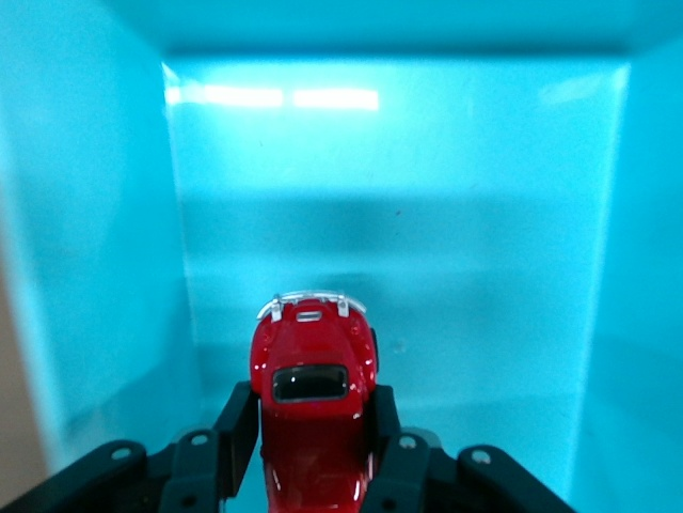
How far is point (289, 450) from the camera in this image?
0.134 metres

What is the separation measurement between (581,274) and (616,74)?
0.102 meters

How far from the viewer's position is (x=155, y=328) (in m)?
0.178

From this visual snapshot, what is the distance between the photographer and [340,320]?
0.516 ft

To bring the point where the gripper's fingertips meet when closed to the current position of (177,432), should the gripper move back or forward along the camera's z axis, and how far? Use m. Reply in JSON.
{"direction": "forward", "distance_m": 0.033}

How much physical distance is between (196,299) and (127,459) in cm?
11.2

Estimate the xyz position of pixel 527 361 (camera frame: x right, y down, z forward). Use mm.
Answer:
(104, 59, 233)

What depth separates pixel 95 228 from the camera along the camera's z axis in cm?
13.9

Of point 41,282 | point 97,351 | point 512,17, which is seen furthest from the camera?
point 512,17

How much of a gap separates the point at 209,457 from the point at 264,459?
34 mm

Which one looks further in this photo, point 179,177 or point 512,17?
point 179,177

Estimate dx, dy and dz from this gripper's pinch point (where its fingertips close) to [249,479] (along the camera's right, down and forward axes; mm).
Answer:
(-42, 63, 64)

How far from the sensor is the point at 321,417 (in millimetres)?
132

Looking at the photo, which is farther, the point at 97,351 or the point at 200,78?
the point at 200,78

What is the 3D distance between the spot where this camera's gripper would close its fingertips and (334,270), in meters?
0.074

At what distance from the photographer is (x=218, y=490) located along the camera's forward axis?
3.67 inches

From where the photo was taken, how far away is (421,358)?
22.8 cm

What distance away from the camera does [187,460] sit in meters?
0.108

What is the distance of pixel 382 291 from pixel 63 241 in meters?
0.143

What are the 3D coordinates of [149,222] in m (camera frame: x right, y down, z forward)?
(-0.083, -0.015, 0.176)

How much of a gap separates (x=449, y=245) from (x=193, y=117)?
0.141 metres

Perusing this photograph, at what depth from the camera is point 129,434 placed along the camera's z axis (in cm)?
15.9

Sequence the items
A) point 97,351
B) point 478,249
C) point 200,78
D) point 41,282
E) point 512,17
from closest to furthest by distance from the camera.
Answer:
point 41,282
point 97,351
point 512,17
point 200,78
point 478,249

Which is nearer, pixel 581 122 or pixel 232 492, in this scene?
pixel 232 492

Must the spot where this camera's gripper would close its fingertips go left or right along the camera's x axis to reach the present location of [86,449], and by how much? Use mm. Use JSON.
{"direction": "left", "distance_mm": 73}

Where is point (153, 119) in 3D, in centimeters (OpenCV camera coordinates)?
(-8.3, -6.1, 17.9)

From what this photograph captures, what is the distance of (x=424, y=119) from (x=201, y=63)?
0.108 meters
